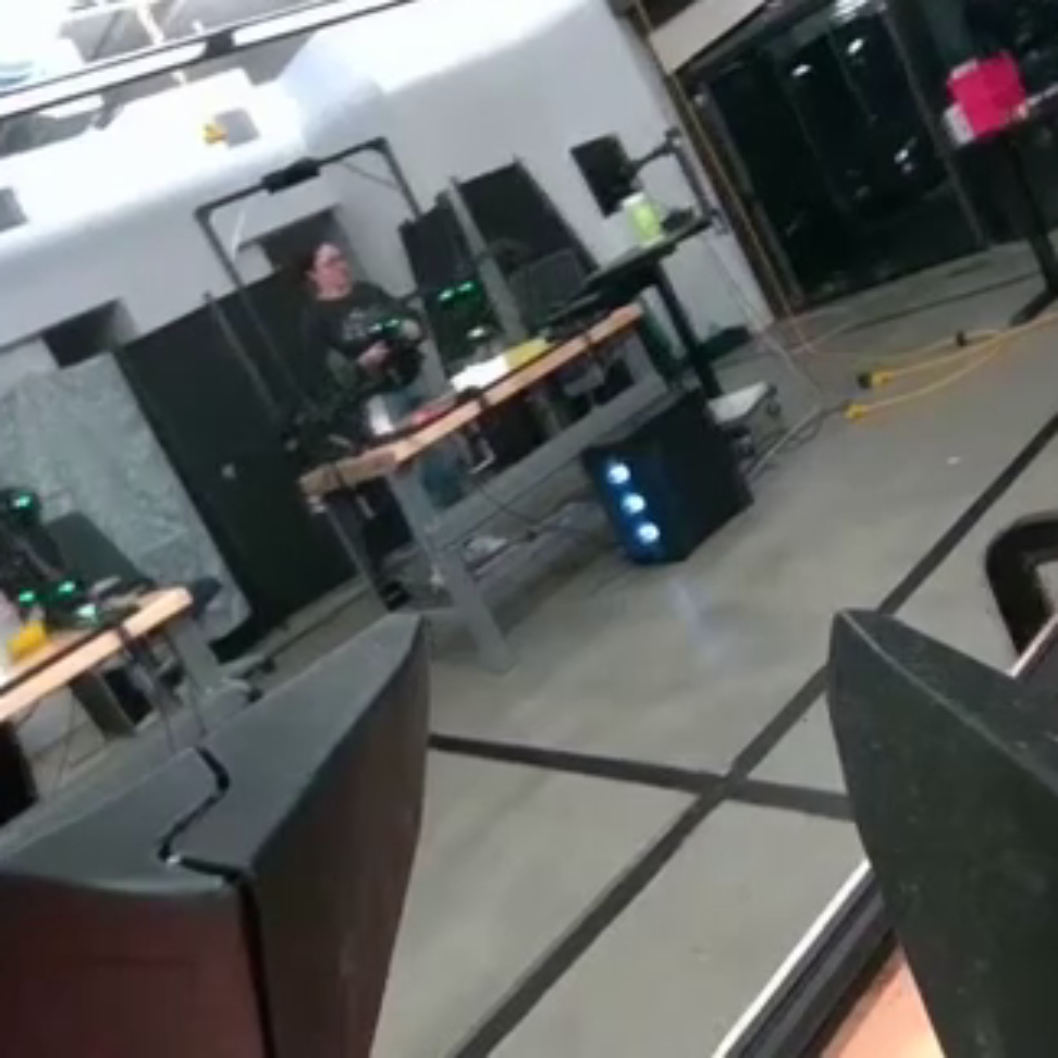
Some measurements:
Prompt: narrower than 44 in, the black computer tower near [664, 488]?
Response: Yep

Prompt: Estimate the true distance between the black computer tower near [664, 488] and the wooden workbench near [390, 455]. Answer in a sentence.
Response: Measured point to point, the black computer tower near [664, 488] and the wooden workbench near [390, 455] are 39.6 in apart.

